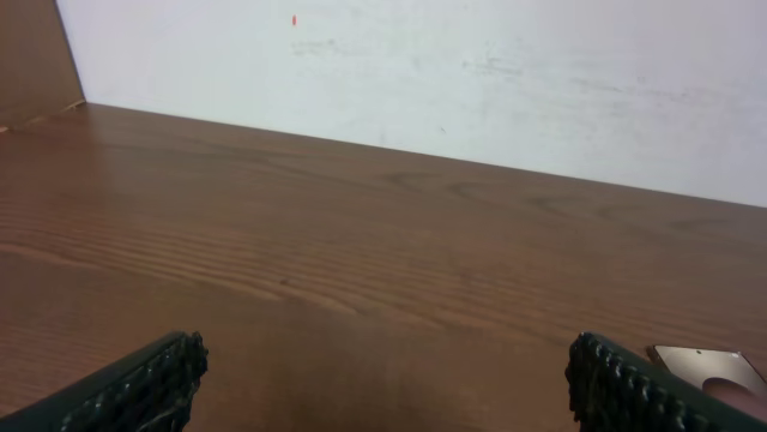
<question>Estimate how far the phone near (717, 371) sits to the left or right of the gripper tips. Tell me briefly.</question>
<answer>Around 25.9 centimetres to the right.</answer>
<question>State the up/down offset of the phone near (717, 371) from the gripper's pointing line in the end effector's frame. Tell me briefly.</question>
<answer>Should be 17.0 centimetres down.</answer>
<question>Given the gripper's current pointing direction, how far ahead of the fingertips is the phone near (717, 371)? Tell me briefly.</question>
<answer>14.8 centimetres forward.</answer>
